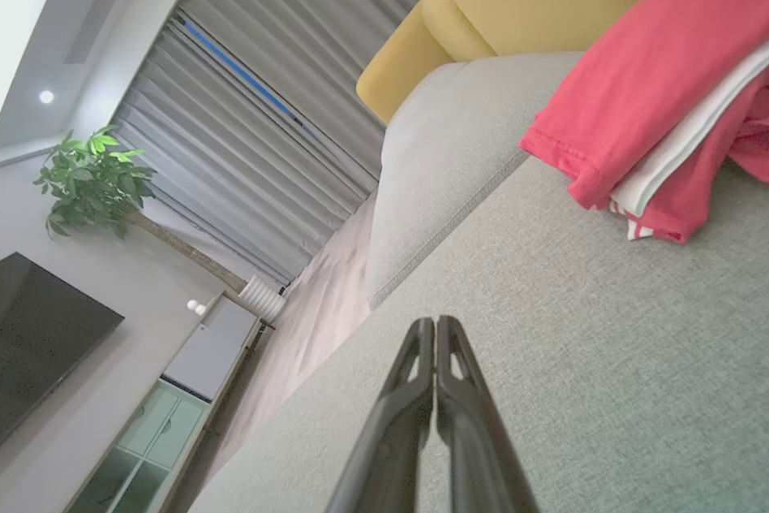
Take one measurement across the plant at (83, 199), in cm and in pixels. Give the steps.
Physical size ≈ 77.0 cm
Endpoints: (60, 234), (121, 146)
Apparent size = √((121 − 60)² + (234 − 146)²) = 107 px
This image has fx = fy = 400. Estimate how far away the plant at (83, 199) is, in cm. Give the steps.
Distance = focal length × physical size ÷ apparent size = 400 × 77.0 ÷ 107 = 287.9 cm
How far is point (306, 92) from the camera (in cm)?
328.0
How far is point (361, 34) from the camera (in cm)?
309.7
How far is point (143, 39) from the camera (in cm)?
298.2
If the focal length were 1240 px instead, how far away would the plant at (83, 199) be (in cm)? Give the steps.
Distance = focal length × physical size ÷ apparent size = 1240 × 77.0 ÷ 107 = 892.3 cm
